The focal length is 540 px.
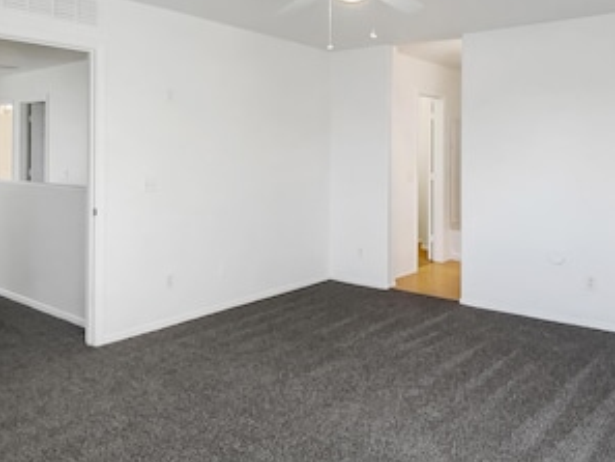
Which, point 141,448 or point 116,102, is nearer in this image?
point 141,448

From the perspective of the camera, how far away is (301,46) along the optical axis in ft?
17.8

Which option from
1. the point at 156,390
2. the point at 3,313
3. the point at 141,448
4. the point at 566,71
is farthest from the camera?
the point at 3,313

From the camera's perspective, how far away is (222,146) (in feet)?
15.9

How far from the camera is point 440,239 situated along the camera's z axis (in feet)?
23.6

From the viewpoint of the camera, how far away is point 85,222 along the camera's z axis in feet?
14.9

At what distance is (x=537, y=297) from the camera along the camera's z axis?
4.73m

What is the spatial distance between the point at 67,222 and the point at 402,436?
3331 mm

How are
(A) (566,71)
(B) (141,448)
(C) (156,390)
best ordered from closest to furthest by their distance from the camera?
(B) (141,448), (C) (156,390), (A) (566,71)

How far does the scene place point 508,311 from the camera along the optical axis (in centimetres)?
490

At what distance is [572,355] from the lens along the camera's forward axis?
388 cm

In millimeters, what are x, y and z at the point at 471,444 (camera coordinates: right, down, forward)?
(807, 991, 2780)

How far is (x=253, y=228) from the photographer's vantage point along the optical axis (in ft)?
17.3

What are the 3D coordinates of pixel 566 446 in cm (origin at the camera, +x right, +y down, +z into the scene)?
(126, 100, 273)

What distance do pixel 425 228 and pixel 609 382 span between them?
4416 millimetres

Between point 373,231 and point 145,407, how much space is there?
10.1 feet

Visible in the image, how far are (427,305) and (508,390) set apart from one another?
1.78m

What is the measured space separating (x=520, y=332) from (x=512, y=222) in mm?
970

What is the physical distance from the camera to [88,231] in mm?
4265

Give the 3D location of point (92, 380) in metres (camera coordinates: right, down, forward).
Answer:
(-1.31, 0.86, 3.65)

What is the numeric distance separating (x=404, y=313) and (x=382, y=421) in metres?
1.92

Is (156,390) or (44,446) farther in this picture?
(156,390)

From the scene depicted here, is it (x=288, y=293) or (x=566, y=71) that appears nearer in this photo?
(x=566, y=71)
